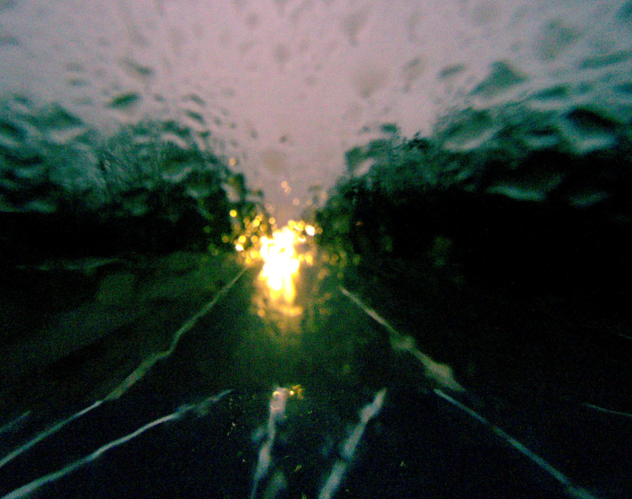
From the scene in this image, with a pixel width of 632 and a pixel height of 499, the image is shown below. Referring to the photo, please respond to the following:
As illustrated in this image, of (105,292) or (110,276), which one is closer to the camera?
(105,292)

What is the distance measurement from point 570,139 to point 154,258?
34.8m

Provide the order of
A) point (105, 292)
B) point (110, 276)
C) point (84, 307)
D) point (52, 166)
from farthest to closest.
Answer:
point (52, 166) > point (110, 276) > point (105, 292) > point (84, 307)

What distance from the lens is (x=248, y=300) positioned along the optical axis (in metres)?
7.85

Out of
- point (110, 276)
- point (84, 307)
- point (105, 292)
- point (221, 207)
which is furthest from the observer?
point (221, 207)

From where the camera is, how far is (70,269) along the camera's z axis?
1753 cm

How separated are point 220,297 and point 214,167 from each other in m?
35.4

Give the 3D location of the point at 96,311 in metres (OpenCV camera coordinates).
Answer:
(-5.60, 1.58, 7.17)

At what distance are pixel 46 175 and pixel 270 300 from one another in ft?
144

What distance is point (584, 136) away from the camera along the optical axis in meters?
25.7

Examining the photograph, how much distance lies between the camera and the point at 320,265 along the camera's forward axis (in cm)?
1558

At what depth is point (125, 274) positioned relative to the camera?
46.5 ft

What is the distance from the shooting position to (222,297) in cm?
829

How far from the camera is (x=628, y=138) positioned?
72.2 feet

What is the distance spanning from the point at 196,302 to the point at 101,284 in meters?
6.17

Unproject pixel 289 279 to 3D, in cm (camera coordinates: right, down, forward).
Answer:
(-105, 110, 1105)

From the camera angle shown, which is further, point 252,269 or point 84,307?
point 252,269

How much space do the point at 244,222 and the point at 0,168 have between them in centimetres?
4682

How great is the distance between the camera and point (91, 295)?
28.7 feet

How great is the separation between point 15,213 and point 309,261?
13.7 metres

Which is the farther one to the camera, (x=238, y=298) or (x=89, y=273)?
(x=89, y=273)

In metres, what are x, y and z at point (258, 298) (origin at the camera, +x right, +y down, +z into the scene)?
(-1.60, 1.29, 8.03)

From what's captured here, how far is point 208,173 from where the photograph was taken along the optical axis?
47.9 m
